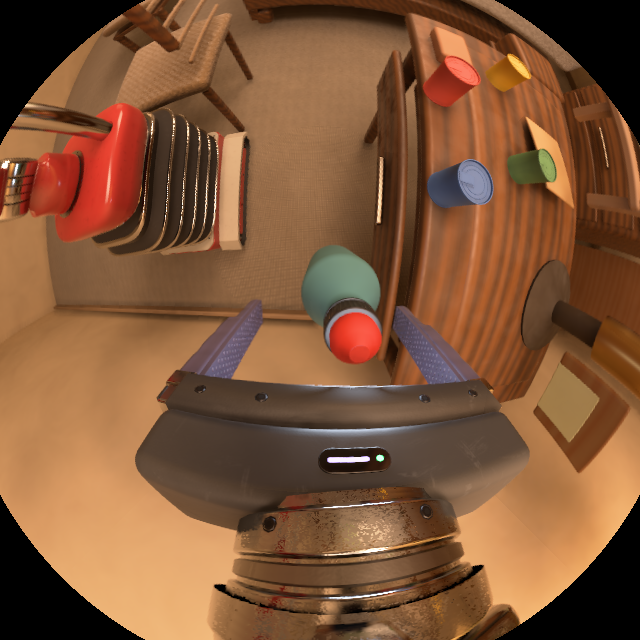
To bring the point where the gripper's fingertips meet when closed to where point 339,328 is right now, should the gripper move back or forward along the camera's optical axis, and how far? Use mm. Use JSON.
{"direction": "back", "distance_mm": 98}

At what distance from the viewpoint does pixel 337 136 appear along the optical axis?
2.778 ft

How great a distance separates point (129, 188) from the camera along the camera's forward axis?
0.943 ft

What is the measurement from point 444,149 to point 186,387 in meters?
0.429

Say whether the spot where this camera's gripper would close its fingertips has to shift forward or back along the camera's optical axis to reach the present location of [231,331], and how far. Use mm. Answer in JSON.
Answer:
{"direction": "back", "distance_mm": 70}

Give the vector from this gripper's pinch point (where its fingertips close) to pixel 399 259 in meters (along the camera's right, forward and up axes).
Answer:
(0.135, 0.163, 0.104)

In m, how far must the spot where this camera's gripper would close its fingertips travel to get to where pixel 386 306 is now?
0.236

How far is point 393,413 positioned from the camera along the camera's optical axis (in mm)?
65

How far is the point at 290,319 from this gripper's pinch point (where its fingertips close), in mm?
1020

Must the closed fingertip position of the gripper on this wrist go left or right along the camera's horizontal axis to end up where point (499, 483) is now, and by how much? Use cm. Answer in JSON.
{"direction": "right", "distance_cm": 4.8}

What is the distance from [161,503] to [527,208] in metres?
0.968

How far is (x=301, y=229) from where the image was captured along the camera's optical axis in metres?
1.049

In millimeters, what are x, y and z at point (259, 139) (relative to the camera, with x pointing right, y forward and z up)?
(-316, 846, 943)

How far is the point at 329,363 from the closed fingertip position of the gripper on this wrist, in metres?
0.648

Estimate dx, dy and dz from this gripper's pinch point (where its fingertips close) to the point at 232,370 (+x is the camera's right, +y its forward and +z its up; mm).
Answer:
(-65, -76, -38)

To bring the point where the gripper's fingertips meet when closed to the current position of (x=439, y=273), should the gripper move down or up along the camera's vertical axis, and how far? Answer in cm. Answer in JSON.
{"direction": "up", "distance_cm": 7.2}

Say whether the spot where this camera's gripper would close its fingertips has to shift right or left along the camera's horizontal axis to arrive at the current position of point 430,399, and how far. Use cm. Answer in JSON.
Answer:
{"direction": "right", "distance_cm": 3.2}

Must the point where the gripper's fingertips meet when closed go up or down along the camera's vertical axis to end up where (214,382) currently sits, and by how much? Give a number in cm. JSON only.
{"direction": "down", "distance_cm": 2.9}

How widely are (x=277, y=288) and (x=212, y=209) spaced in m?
0.547

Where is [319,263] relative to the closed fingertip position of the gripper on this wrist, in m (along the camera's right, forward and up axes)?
(-0.009, -0.026, 0.042)
